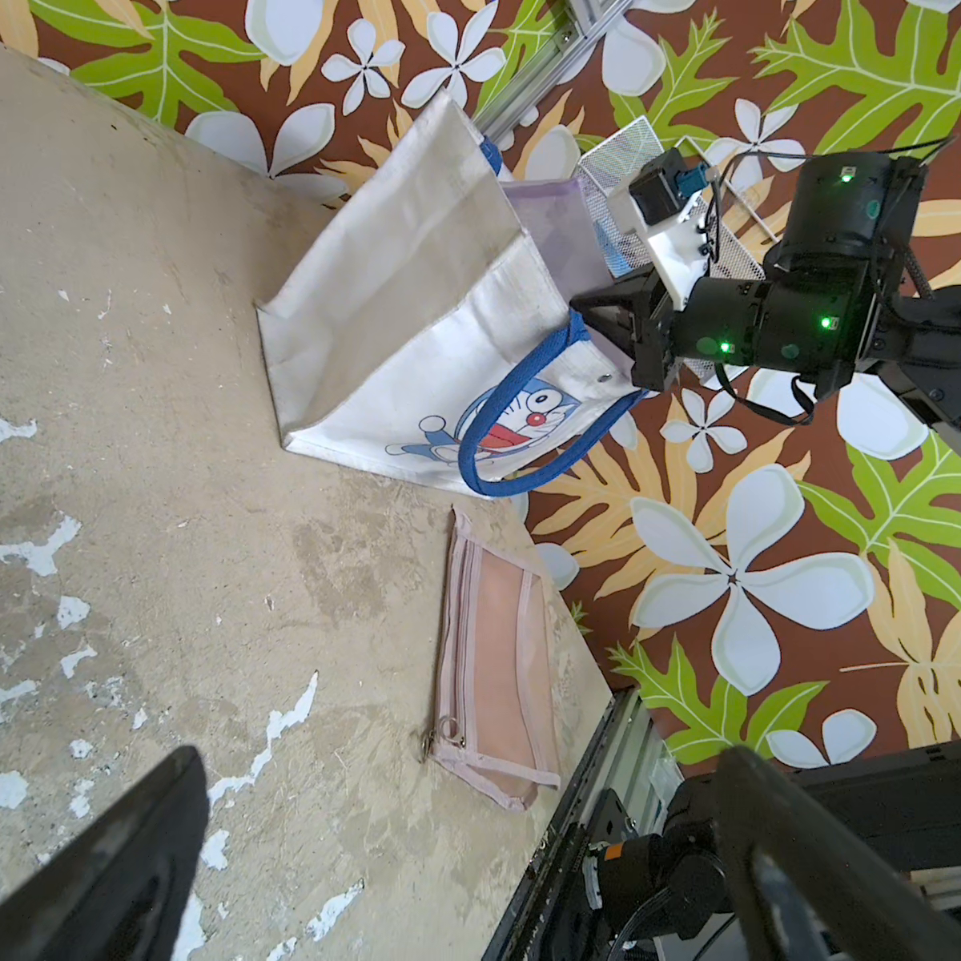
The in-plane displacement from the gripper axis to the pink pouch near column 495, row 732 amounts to 2.6 centimeters right and 27.3 centimeters down.
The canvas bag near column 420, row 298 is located 34.4 centimeters from the end effector's fingertips.
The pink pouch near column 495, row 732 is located 35.8 centimeters from the end effector's fingertips.
